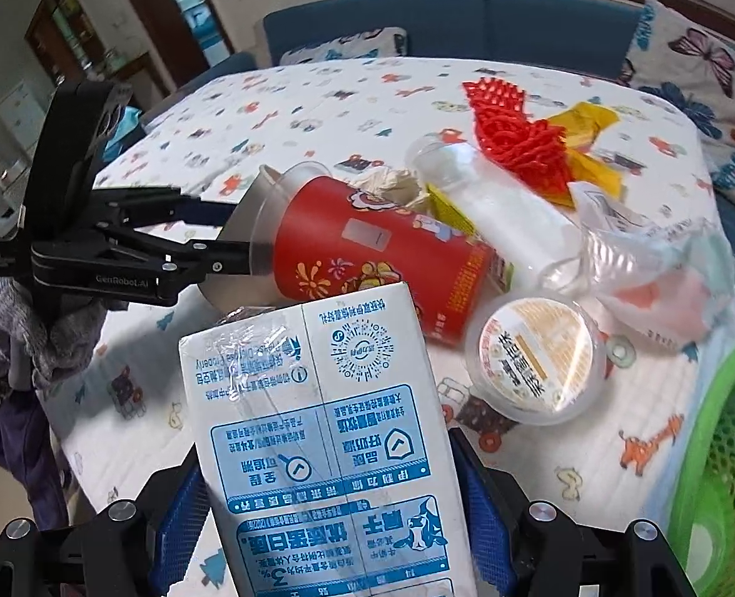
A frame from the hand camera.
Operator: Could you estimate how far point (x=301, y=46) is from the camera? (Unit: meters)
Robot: About 1.39 meters
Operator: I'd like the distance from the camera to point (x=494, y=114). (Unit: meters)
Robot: About 0.24 meters
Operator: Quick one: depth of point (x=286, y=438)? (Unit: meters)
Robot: About 0.09 meters
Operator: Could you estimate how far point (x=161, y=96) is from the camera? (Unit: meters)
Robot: About 2.45 meters
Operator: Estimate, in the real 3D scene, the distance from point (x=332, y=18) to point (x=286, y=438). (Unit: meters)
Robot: About 1.67 meters
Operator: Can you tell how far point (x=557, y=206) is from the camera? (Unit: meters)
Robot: About 0.26 meters
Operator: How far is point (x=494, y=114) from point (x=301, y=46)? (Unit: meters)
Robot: About 1.54 meters
